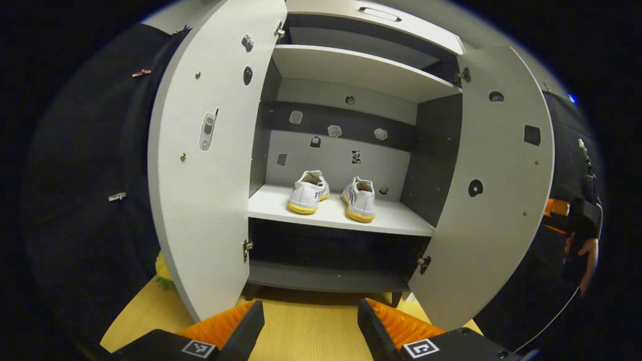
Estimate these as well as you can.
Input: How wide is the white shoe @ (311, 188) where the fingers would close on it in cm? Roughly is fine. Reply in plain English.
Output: 7 cm, roughly.
